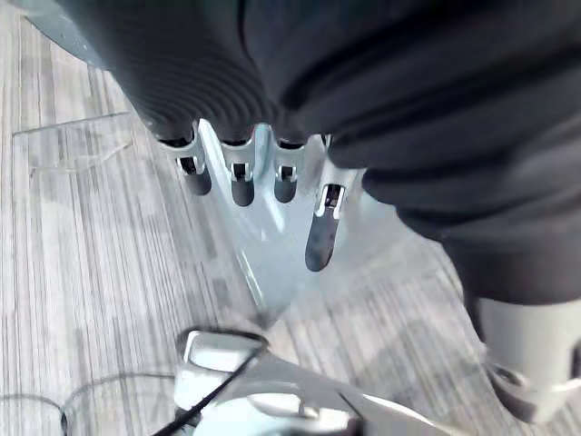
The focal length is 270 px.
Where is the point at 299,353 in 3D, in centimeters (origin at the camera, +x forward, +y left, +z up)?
(57.9, -0.2, -26.8)

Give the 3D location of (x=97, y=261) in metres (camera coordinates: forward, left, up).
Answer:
(0.586, 0.428, -0.073)

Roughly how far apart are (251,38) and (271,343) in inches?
23.53

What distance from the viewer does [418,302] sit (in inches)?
25.79

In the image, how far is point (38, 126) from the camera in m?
0.675

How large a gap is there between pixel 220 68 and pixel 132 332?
628mm

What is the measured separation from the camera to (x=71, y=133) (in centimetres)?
67.9

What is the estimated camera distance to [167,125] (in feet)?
0.338

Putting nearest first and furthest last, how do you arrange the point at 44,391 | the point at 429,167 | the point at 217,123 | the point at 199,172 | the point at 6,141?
the point at 429,167, the point at 217,123, the point at 199,172, the point at 44,391, the point at 6,141

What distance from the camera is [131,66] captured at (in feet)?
0.226

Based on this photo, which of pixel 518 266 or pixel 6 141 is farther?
pixel 6 141

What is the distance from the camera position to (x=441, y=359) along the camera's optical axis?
61.6 cm

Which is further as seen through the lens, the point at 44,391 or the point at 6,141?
the point at 6,141

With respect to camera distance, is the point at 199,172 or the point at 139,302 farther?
the point at 139,302

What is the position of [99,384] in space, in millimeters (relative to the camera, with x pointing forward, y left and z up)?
(513, 372, -296)

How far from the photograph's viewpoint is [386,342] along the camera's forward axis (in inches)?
24.07

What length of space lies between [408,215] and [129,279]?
2.133ft

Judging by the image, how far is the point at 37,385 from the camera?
49.7 centimetres

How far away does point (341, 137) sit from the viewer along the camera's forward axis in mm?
66

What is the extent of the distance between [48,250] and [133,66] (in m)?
0.712

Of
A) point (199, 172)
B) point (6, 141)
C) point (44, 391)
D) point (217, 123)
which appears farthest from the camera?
point (6, 141)

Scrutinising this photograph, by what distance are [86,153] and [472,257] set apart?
0.836 meters

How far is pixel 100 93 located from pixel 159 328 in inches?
25.17
